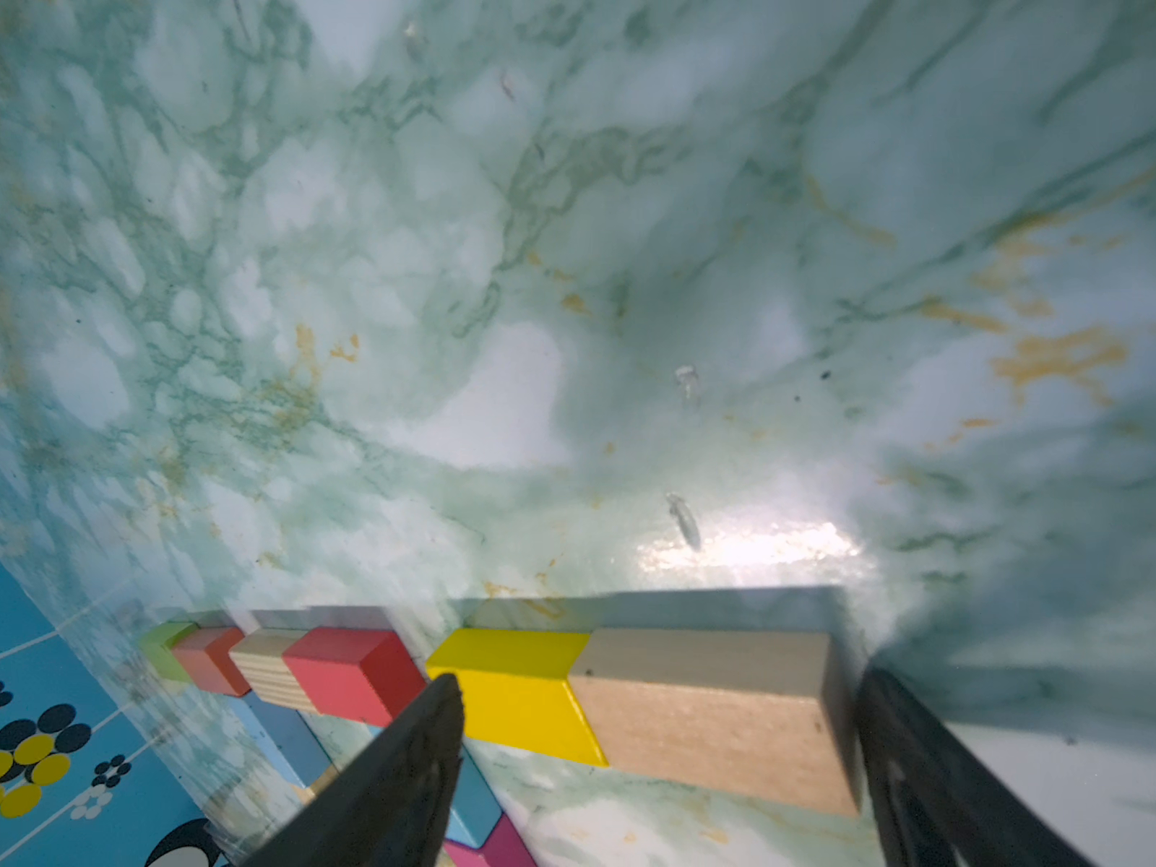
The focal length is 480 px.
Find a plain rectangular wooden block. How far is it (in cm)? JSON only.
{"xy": [722, 712], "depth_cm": 9.4}
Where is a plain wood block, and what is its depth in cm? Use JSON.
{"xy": [255, 654], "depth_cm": 20.5}
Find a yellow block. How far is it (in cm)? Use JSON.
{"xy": [510, 666], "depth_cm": 12.4}
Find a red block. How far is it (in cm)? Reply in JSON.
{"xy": [360, 678], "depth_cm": 16.4}
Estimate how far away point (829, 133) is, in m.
0.06
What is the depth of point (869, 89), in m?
0.06
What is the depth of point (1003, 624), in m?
0.08
